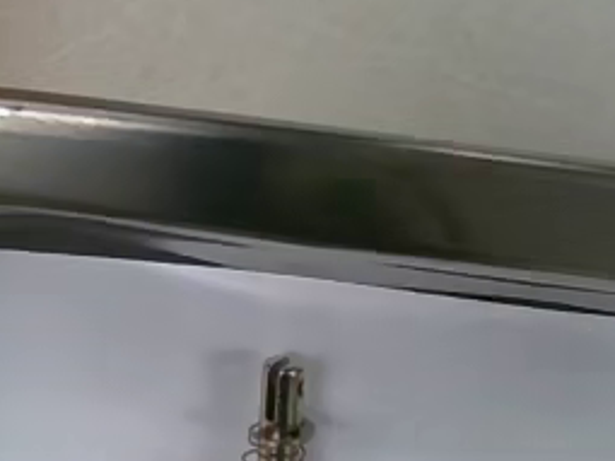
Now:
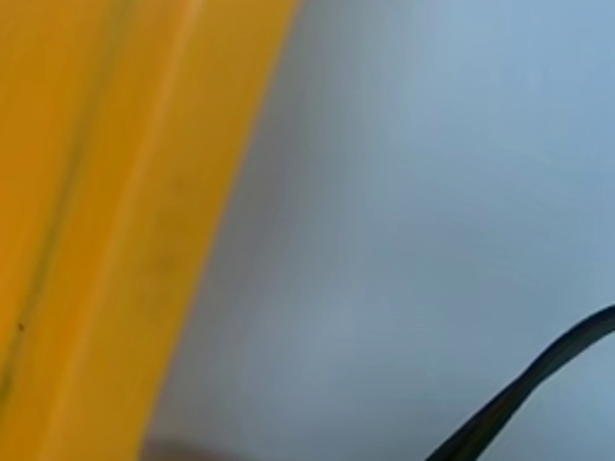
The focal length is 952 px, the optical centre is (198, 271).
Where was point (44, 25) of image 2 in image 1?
out of view
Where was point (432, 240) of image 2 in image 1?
out of view
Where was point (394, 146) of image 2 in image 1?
out of view
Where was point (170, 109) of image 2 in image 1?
out of view
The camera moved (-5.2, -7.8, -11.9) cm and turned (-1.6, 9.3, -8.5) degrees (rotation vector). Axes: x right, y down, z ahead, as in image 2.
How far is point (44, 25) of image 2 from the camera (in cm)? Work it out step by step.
Same point in image 1: out of view, so can't triangulate
Estimated depth ≈ 20.1 cm
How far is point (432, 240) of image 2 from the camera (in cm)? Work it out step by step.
Same point in image 1: out of view, so can't triangulate
Estimated depth ≈ 22.9 cm
